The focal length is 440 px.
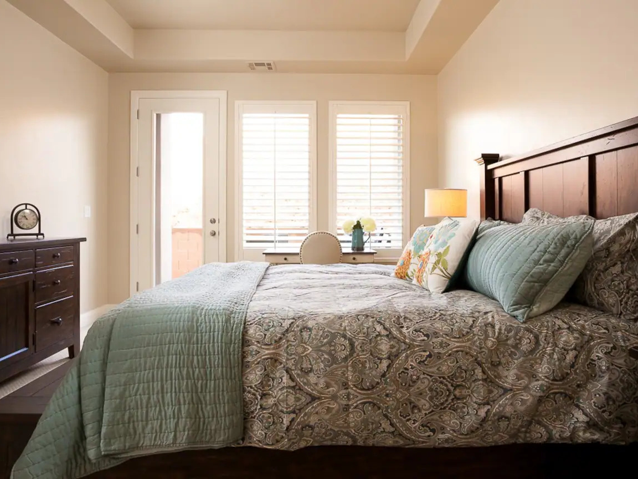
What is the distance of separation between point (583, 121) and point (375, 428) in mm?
1830

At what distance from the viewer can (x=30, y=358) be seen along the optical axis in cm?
289

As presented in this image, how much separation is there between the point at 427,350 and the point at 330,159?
11.7 ft

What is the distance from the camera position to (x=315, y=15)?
4.03m

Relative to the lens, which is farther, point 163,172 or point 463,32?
point 163,172

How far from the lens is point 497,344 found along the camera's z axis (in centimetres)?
143

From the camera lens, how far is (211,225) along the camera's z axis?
4751 millimetres

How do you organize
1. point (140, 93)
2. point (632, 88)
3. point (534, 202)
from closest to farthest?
point (632, 88) < point (534, 202) < point (140, 93)

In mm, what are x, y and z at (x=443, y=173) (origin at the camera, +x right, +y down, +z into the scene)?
(1312, -691, 4581)

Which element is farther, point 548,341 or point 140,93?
point 140,93

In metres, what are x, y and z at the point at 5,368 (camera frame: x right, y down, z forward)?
(-1.86, 0.77, 2.68)

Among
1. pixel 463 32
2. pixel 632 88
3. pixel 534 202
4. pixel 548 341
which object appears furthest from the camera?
pixel 463 32

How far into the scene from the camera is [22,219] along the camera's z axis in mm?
3287

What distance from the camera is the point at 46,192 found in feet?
12.3

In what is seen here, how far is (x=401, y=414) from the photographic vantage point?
1406mm

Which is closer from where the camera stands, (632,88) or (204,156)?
(632,88)

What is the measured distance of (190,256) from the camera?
18.6ft

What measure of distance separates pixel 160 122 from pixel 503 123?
3.52 meters

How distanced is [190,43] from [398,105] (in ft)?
7.28

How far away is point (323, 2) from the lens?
381cm

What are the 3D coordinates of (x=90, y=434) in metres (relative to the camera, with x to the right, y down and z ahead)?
(-0.70, 0.60, 1.38)

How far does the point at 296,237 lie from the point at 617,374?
3632mm

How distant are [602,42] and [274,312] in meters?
1.95
